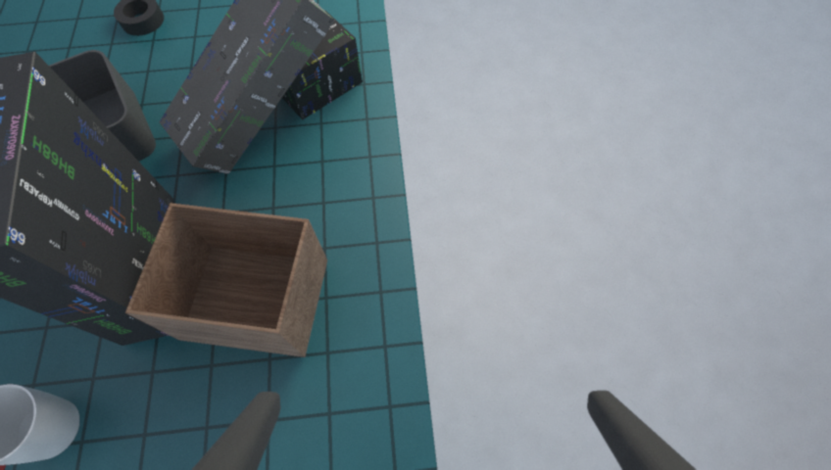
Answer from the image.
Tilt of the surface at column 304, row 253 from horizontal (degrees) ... 88
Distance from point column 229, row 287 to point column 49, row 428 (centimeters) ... 17.2
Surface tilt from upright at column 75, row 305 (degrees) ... 0
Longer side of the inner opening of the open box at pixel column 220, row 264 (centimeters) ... 11.5
